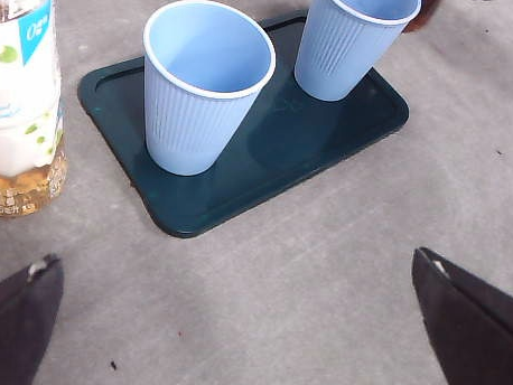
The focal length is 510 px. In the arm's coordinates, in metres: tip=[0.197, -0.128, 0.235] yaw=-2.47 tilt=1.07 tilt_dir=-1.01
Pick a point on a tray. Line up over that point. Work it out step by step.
Tray: pixel (210, 204)
Going straight down, the gripper lands: below the image
Offset right in the image ~ 0.016 m
Offset up in the image ~ 0.151 m
Image right, in the arm's axes = (cos(yaw), sin(yaw)) = (cos(-2.47), sin(-2.47)) = (-0.783, -0.622)
Image up, in the arm's axes = (-sin(yaw), cos(yaw)) = (0.622, -0.783)
Move = offset right * image right + offset up * image up = 0.016 * (-0.783, -0.622) + 0.151 * (0.622, -0.783) = (0.081, -0.128) m
Goal = tip + move = (0.197, -0.128) + (0.081, -0.128) = (0.278, -0.256) m
Distance to move = sqrt(0.081**2 + (-0.128)**2) = 0.151 m
Lined up to begin with (within 0.02 m)? 0.151 >= 0.02, so no
